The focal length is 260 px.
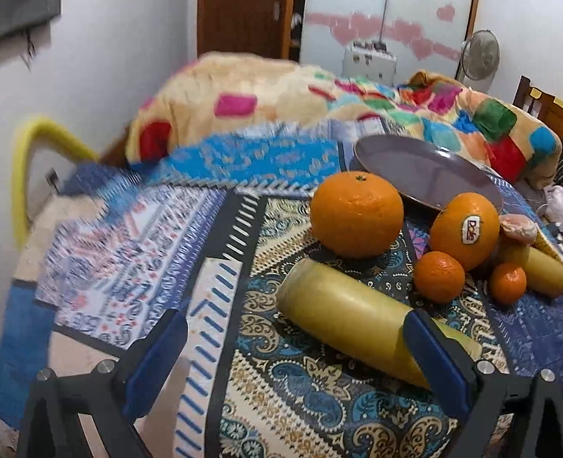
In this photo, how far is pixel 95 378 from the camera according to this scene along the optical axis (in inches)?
2.11

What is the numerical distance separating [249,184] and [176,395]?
196 mm

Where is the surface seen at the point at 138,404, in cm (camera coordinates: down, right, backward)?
(5.4, -4.5, -5.8)

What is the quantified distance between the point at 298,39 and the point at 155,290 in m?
2.13

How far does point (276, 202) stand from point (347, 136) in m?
0.31

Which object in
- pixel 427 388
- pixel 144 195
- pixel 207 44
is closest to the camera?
pixel 427 388

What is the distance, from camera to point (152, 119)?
0.55 metres

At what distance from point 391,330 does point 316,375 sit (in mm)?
45

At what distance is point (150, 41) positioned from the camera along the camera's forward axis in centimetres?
138.3

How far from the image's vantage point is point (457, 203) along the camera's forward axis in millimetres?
154

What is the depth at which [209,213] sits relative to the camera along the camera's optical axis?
21.7 cm

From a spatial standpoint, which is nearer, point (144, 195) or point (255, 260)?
point (255, 260)

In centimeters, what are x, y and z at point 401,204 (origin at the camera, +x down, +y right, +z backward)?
(-1.7, 8.2, -16.5)

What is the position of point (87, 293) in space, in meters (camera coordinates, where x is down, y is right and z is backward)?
(0.045, -0.141, -0.145)

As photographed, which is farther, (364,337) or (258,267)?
(258,267)

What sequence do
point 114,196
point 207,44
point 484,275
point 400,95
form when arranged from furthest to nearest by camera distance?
1. point 207,44
2. point 400,95
3. point 114,196
4. point 484,275

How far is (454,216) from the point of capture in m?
0.15

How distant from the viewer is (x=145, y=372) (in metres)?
0.07

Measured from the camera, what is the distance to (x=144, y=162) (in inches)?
22.02

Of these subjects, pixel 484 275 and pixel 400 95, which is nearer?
pixel 484 275

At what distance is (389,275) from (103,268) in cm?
21.5

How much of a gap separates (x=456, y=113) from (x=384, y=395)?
0.93 m

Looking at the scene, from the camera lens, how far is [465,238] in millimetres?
140
